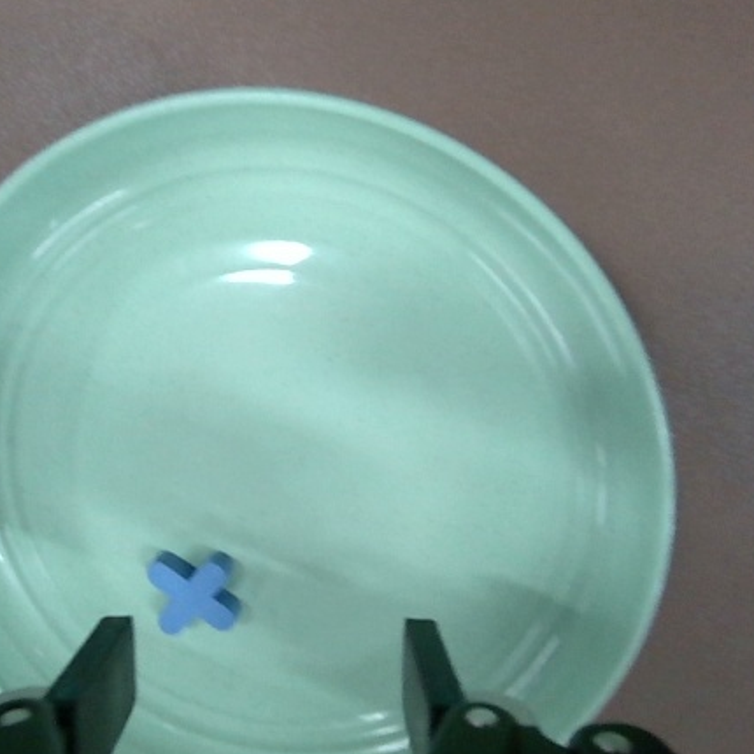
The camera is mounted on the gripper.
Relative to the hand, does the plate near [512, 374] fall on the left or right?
right
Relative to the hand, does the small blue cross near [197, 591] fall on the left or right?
left
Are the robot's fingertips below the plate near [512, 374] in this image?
yes
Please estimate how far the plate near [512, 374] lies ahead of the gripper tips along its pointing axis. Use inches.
0.5
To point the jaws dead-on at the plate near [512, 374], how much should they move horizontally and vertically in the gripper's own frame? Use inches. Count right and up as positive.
(2.4, 2.8)
